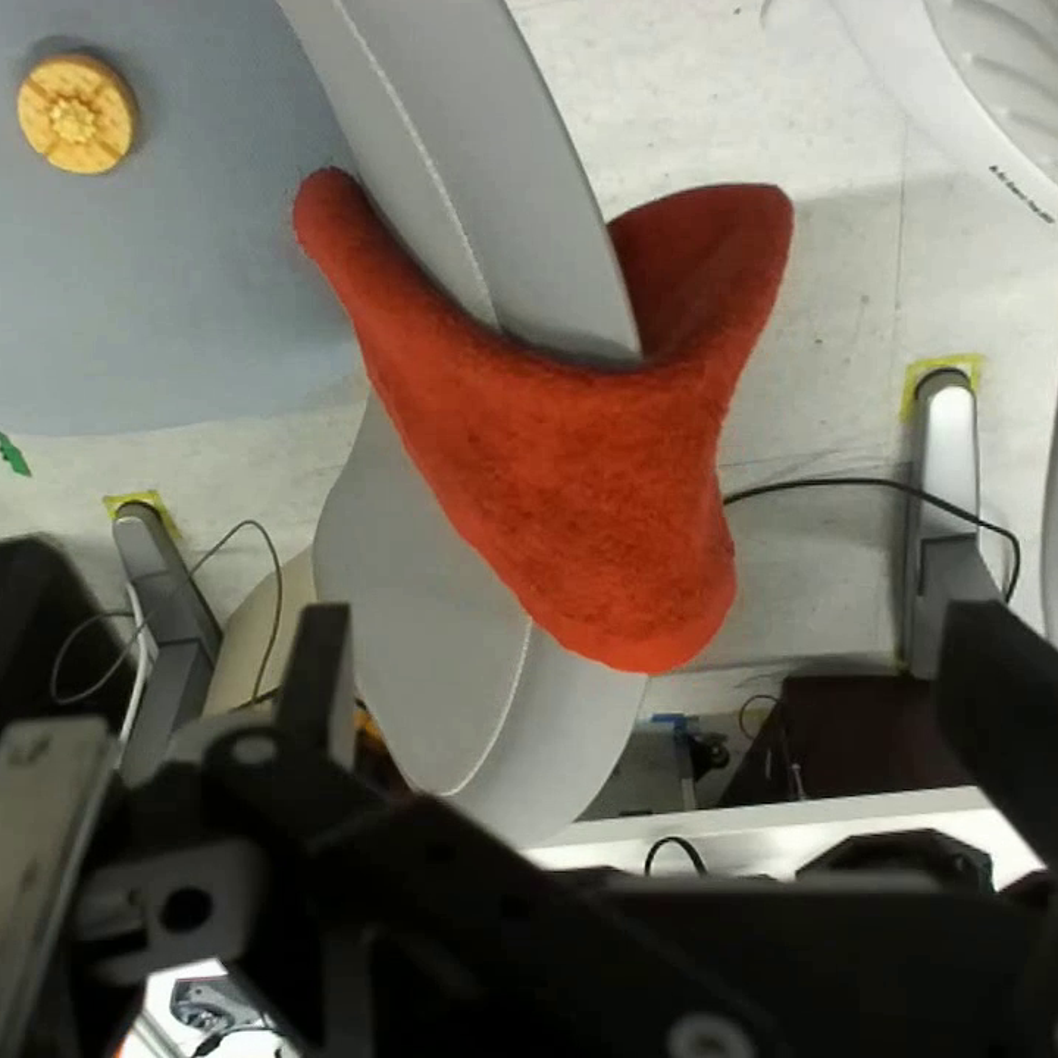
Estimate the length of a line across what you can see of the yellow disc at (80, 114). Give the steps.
Actual size ≈ 7.6 cm
Opposite edges: (18, 114), (137, 114)
Size in the image = 137 - 18 = 119 px
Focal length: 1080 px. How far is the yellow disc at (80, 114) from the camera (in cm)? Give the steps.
Distance = focal length · actual size / size in the image = 1080 · 7.6 / 119 = 69.0 cm
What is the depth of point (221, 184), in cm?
73.6
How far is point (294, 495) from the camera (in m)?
1.512
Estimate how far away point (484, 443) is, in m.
0.354
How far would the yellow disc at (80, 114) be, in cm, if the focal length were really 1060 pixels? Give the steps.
Distance = focal length · actual size / size in the image = 1060 · 7.6 / 119 = 67.7 cm
